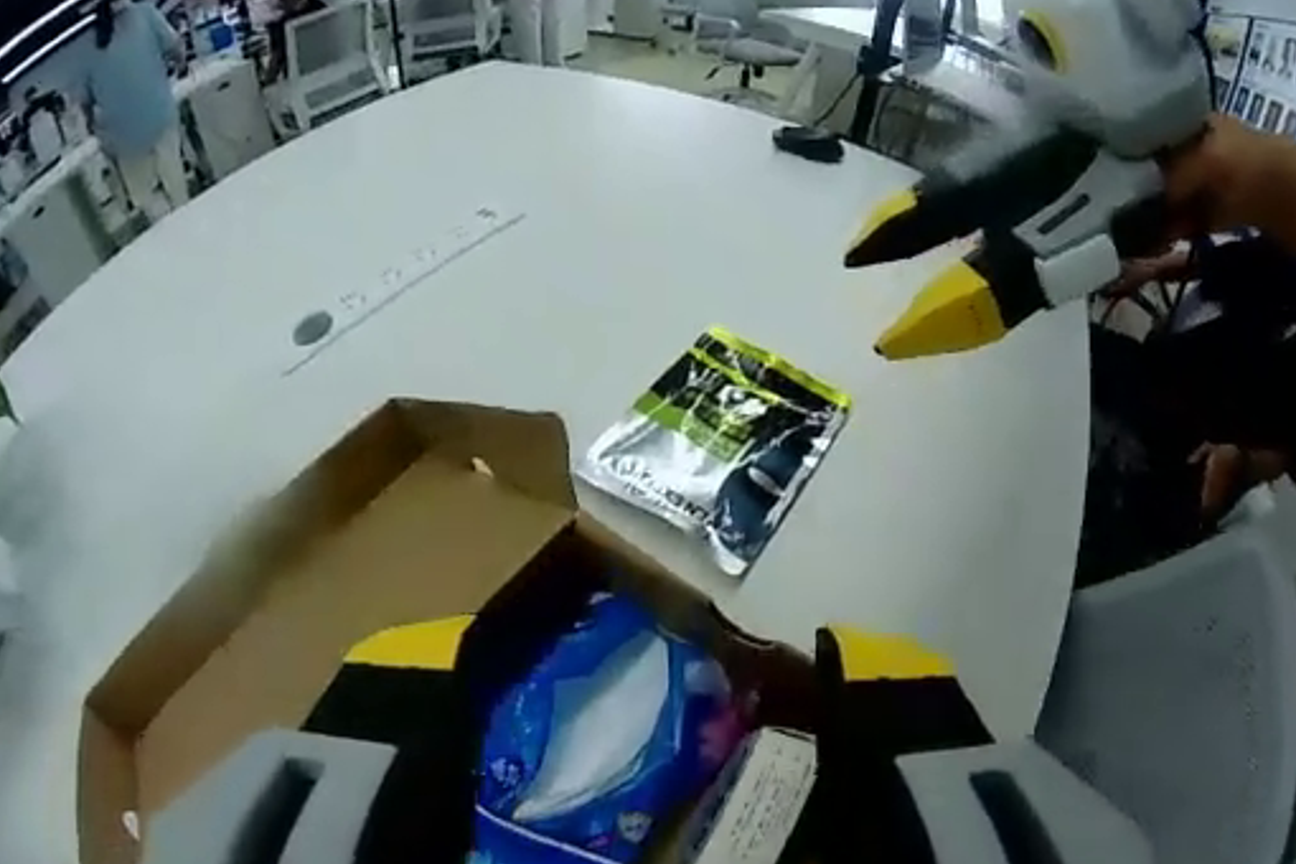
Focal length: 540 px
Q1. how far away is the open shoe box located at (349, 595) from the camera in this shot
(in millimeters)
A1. Close to 211 millimeters.

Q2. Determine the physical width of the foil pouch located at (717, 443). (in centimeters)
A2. I'd estimate 12.0 centimeters.

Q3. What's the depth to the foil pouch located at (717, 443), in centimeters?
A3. Estimated at 33.0 centimeters.

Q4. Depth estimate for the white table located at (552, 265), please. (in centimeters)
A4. 45.4 centimeters or so.

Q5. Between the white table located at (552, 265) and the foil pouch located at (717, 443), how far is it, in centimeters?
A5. Around 22.6 centimeters, point to point.

